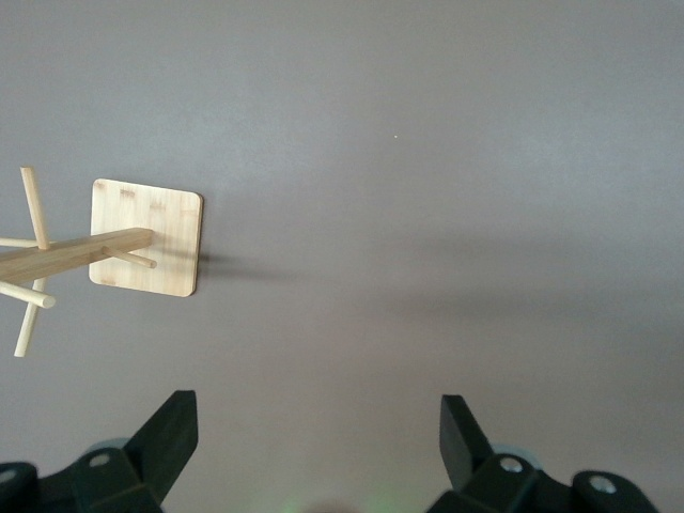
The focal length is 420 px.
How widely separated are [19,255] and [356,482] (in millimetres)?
589

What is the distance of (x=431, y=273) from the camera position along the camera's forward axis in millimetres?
635

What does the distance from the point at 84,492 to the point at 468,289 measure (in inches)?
23.51

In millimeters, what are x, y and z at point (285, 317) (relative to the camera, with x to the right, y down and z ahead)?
(-93, 89, 650)

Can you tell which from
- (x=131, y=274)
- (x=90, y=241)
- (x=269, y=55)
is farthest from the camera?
(x=131, y=274)

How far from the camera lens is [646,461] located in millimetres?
682

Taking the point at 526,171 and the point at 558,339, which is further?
the point at 558,339

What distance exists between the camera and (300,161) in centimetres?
61.0

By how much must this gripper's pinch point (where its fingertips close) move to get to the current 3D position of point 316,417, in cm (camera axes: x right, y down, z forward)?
(-3.6, 19.4, 51.3)

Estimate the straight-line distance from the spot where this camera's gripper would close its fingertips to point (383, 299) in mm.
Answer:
484

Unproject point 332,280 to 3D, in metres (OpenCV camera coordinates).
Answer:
(-0.019, 0.030, 0.639)

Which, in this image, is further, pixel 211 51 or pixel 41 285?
pixel 211 51

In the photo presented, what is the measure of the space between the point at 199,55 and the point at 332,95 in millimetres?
199

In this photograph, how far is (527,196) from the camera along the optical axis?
0.614m

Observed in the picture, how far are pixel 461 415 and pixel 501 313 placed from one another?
1.810ft

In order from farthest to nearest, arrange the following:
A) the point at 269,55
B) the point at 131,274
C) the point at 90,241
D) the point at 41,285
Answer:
the point at 131,274 > the point at 269,55 > the point at 90,241 > the point at 41,285

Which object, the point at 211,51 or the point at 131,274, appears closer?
the point at 211,51

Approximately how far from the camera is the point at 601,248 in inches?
24.62

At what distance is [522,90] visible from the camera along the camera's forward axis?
58.9 centimetres

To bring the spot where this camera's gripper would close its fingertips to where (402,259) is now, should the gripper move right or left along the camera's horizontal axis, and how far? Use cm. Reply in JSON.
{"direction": "right", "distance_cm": 9.7}

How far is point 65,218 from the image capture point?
628 millimetres

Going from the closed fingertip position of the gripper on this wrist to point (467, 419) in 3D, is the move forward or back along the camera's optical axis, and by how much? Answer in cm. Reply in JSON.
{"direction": "back", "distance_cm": 3.3}

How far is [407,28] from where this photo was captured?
0.577m

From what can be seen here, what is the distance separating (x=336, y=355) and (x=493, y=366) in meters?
0.251

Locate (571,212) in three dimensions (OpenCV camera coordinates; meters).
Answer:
(0.339, -0.073, 0.617)

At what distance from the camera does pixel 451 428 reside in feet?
0.446

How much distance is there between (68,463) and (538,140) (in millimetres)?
918
